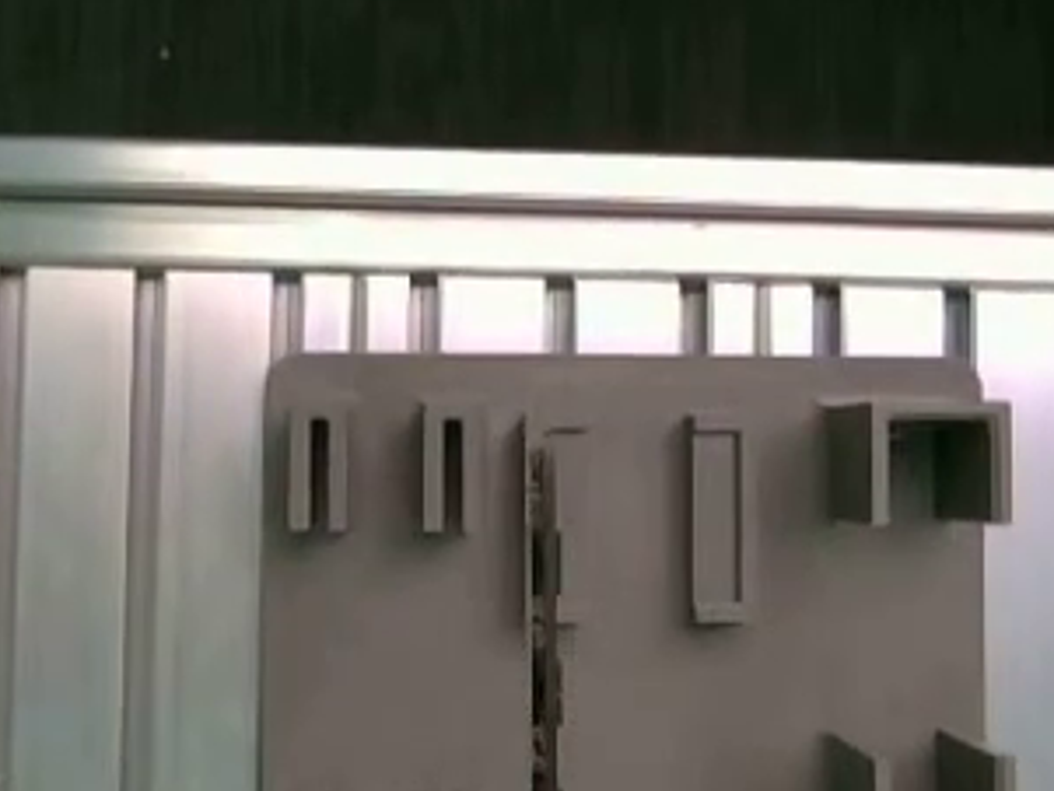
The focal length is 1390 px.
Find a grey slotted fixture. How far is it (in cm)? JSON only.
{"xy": [772, 519], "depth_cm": 39.9}
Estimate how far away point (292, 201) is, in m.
0.41
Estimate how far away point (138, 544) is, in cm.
39.6
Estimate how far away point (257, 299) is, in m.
0.40
